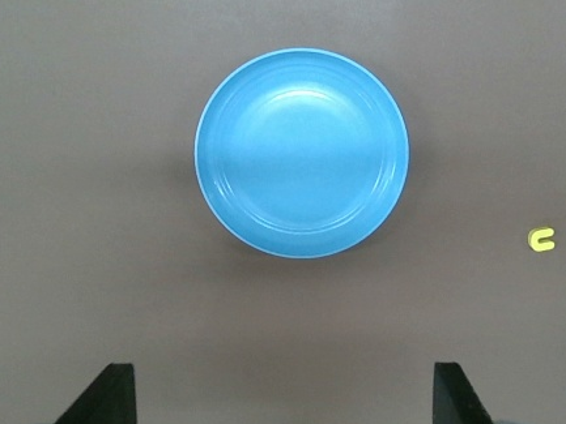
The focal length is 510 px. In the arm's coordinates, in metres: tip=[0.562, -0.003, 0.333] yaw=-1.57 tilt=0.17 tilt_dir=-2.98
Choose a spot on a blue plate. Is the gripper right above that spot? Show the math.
Blue plate: pixel (303, 148)
Going straight down, the gripper lands at: (296, 160)
Error right in the image ≈ 0.008 m
Error up in the image ≈ 0.011 m
Image right, in the arm's axes = (cos(yaw), sin(yaw)) = (cos(-1.57), sin(-1.57)) = (0.001, -1.000)
Image up, in the arm's axes = (-sin(yaw), cos(yaw)) = (1.000, 0.001)
Move = error right × image right + error up × image up = 0.008 × (0.001, -1.000) + 0.011 × (1.000, 0.001) = (0.011, -0.008) m
Target = tip + move = (0.562, -0.003) + (0.011, -0.008) = (0.573, -0.011) m
Distance to move = √(0.011² + (-0.008)²) = 0.014 m
Lined up (within 0.02 m)? 0.014 < 0.02, so yes
